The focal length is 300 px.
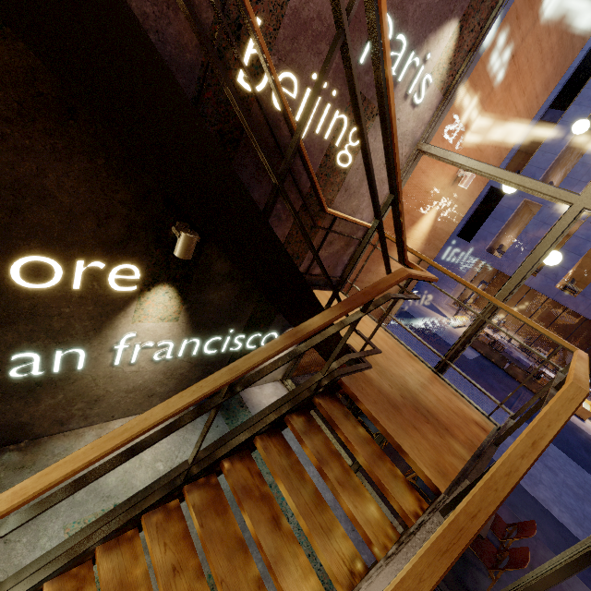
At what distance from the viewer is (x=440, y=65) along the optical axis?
348 cm

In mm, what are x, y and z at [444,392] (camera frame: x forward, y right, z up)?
(3400, 1716, -1121)

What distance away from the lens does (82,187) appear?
2176 mm

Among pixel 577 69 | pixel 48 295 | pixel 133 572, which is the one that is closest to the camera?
pixel 133 572

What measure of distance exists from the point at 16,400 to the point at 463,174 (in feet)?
22.3

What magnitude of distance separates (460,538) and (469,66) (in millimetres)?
4819

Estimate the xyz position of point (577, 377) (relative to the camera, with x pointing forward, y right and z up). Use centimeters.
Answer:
(177, 169, -49)

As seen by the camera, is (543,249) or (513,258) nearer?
(543,249)

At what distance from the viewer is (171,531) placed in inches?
80.2

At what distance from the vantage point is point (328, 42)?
258 centimetres

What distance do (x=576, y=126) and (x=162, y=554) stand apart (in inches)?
272

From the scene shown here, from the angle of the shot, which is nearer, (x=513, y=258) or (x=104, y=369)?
(x=104, y=369)

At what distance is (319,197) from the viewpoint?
3.34 metres

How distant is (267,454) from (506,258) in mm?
20004

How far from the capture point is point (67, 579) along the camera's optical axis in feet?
6.14

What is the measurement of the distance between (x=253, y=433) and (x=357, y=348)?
60.4 inches

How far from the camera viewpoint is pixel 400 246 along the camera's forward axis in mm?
2615

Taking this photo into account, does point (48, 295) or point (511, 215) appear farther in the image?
point (511, 215)

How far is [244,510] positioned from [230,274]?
229 cm

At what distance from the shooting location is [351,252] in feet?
15.3

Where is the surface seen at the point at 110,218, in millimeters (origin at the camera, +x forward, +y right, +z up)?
(2400, -1504, 626)

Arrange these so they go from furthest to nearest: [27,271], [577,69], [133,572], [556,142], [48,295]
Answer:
[577,69] > [556,142] > [48,295] > [27,271] > [133,572]

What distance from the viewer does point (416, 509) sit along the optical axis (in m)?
2.07
